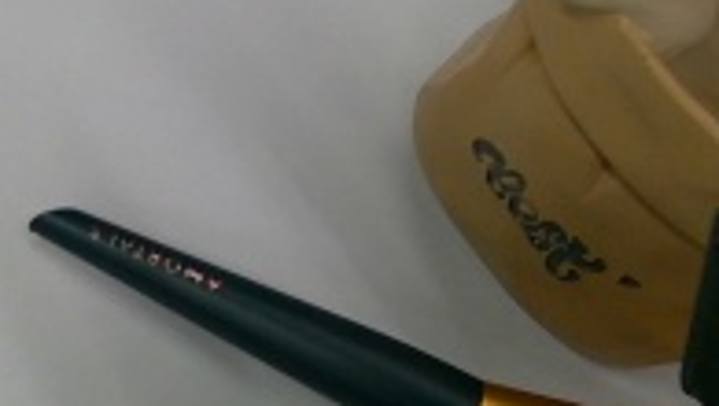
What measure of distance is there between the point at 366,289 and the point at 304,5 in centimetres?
7.8

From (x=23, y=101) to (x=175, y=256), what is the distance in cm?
5.8

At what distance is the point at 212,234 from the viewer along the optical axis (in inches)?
7.06

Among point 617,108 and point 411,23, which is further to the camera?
point 411,23

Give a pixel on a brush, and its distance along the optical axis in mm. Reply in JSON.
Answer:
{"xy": [352, 367], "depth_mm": 161}

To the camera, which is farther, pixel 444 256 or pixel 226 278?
pixel 444 256

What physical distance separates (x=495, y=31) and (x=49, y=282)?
0.106 metres

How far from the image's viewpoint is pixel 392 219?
18.9 centimetres

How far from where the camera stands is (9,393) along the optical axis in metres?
0.157

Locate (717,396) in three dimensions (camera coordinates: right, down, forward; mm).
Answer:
(37, 20, 94)

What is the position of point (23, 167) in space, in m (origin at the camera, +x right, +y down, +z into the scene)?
(-0.078, -0.008, 0.177)

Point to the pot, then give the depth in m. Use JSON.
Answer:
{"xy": [687, 186], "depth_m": 0.127}

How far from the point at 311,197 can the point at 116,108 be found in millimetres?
52

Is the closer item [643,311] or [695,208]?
[695,208]

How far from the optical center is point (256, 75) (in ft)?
0.652

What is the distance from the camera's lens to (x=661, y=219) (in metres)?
0.136

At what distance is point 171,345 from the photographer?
0.168m

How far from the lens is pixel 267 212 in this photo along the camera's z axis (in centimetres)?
18.4

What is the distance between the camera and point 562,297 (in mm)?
168
